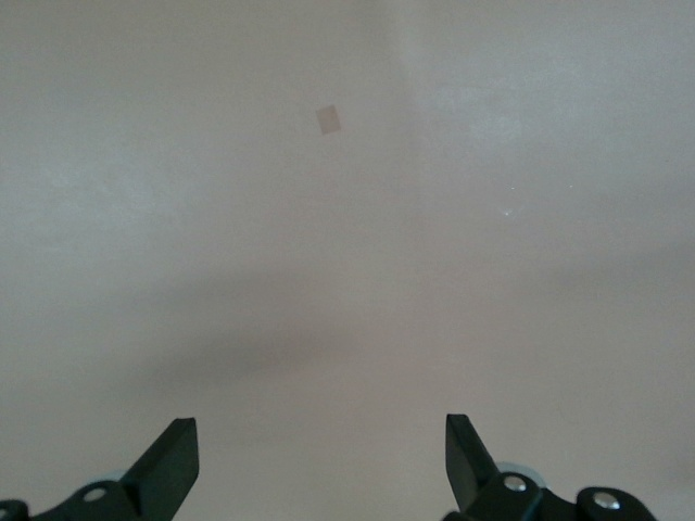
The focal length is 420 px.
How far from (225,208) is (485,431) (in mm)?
457

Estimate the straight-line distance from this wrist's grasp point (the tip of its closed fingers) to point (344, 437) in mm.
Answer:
455

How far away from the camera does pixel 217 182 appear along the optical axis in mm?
514

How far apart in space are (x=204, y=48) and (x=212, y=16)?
35 millimetres

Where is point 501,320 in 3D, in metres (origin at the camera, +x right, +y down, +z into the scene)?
(0.194, 0.072, 0.543)

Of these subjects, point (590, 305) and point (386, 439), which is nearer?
point (590, 305)

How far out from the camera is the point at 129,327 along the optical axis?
555 mm

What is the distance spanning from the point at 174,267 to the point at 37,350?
229 mm

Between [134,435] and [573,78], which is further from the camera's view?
[134,435]

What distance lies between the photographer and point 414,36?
47.6 cm

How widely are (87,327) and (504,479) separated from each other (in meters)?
0.597

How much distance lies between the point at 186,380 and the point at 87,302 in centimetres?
16.5

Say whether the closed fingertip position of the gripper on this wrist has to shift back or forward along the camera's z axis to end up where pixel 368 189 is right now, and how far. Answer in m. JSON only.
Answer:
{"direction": "forward", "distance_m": 0.348}

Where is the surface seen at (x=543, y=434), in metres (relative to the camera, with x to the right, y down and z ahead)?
(0.265, 0.233, 0.575)

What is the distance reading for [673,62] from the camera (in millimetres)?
475

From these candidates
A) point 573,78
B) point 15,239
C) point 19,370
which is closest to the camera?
point 573,78

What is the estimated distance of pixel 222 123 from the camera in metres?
0.499

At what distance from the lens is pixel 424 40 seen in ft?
1.562

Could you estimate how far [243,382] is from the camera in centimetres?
56.9

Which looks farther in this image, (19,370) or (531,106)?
(19,370)

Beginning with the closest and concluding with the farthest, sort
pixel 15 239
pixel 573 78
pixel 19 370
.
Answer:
pixel 573 78
pixel 15 239
pixel 19 370

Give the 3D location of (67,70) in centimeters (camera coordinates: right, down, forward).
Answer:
(-33.3, -23.0, 49.1)

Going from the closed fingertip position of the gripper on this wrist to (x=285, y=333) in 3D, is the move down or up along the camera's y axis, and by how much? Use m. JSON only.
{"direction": "down", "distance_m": 0.028}

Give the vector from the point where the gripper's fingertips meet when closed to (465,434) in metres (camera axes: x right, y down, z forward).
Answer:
(0.046, -0.009, -0.033)

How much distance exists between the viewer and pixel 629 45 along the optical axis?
0.472 meters

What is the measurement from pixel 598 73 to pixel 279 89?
369mm

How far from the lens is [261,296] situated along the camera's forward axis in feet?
1.782
